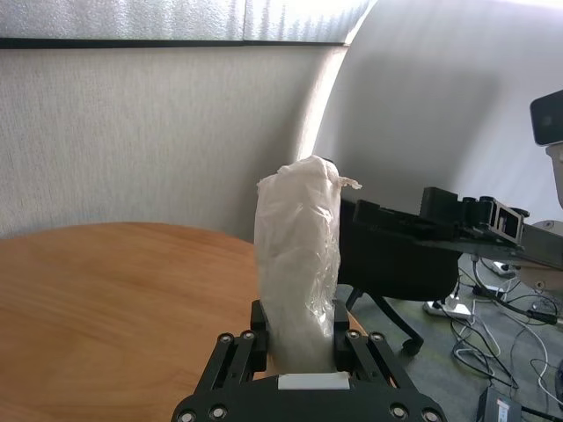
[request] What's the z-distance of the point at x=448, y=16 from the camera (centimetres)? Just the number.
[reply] 101.0
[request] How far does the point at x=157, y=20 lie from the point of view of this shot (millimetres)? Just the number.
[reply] 541
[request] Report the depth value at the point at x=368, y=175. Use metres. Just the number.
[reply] 1.285
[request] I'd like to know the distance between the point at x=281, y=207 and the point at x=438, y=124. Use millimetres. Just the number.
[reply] 1125
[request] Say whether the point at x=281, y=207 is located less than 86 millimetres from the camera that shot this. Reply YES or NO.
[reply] NO
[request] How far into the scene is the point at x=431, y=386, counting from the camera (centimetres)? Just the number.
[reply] 134.7
